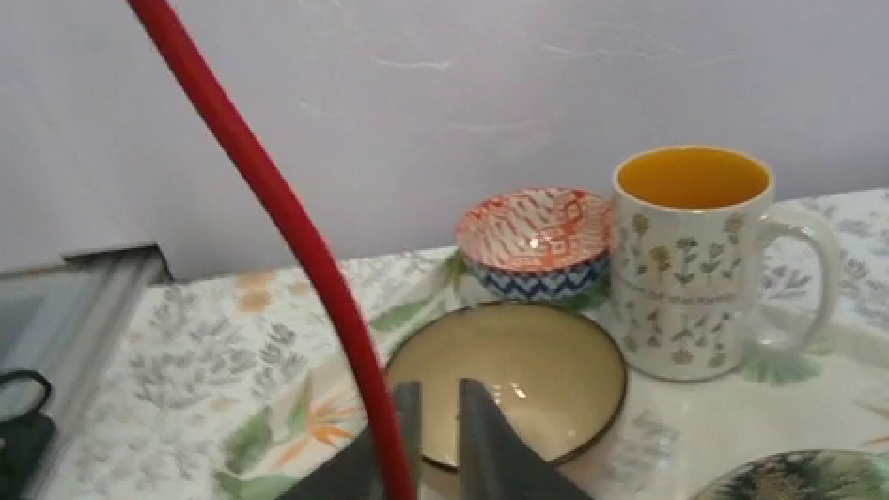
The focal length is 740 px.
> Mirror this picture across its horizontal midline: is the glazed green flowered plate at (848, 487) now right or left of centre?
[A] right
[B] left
[A] right
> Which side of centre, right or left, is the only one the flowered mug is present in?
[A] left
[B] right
[B] right
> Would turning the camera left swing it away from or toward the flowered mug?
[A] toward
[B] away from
[B] away from
